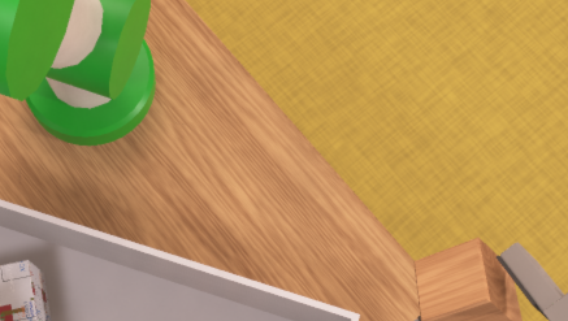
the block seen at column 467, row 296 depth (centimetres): 45.4
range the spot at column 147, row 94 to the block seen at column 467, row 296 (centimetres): 36.3
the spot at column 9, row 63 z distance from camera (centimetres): 38.2
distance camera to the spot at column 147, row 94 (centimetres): 72.5
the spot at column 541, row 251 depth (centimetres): 143.0
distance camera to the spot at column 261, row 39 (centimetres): 148.0
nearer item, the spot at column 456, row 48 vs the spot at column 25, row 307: spot at column 25, row 307
